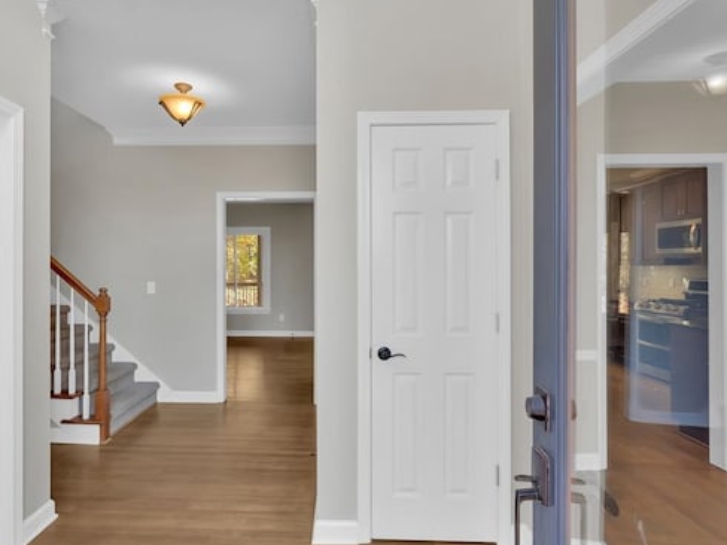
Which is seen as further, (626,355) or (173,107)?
(173,107)

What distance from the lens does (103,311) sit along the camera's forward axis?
4.08 metres

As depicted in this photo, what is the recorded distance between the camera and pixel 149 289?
5084 millimetres

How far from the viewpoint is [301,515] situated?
109 inches

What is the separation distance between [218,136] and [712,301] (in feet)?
16.8

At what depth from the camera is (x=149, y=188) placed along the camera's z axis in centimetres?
509

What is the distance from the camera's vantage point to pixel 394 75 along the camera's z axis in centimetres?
256

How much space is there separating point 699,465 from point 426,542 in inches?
91.9

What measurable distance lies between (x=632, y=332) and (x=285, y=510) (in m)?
2.59

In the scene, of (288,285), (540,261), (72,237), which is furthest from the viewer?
(288,285)

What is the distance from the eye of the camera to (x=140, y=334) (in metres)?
5.07

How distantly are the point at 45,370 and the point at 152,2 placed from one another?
6.84ft

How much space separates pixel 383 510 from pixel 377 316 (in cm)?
97

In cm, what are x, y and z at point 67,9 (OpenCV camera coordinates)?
(-165, -147, 270)

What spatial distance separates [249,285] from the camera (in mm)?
10182

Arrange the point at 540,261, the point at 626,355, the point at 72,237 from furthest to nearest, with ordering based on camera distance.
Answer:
1. the point at 72,237
2. the point at 540,261
3. the point at 626,355

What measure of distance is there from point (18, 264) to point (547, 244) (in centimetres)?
245

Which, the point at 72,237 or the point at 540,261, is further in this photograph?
the point at 72,237

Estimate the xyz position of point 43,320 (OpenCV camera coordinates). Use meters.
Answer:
(-1.72, 0.26, 2.57)

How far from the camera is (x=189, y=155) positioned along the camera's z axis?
16.8ft

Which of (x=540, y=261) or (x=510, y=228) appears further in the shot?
(x=510, y=228)

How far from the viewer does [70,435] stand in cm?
384

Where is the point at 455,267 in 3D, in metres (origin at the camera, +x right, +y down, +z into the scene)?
(0.45, -0.03, 2.56)
